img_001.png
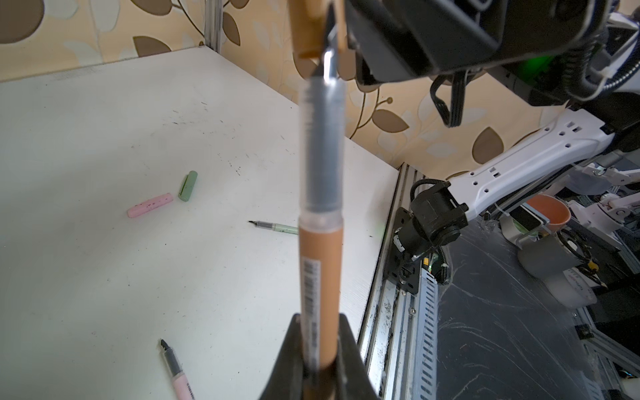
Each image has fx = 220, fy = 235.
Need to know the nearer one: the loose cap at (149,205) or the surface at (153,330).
the surface at (153,330)
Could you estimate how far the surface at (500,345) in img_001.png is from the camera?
0.418 m
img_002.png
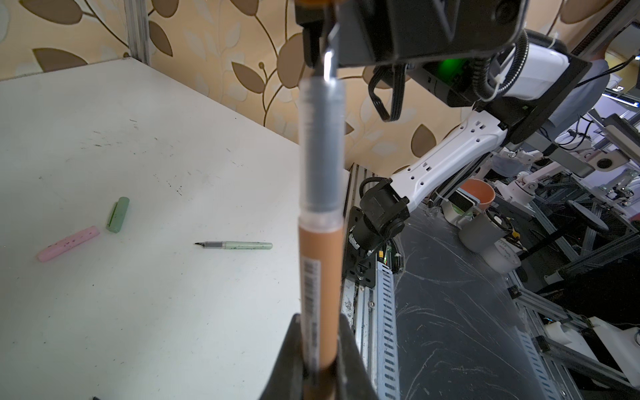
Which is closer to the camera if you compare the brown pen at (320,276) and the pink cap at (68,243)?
the brown pen
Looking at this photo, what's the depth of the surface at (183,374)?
0.257 m
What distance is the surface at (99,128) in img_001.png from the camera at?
0.388 m
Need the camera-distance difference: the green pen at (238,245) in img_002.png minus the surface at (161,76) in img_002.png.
-0.251 m
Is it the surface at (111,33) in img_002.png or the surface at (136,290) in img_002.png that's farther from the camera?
the surface at (111,33) in img_002.png
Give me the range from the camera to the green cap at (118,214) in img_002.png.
0.334 m
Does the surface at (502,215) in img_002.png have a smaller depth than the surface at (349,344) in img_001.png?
nope
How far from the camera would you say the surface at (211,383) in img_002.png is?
0.261 m
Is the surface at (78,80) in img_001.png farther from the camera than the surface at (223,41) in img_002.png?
nope
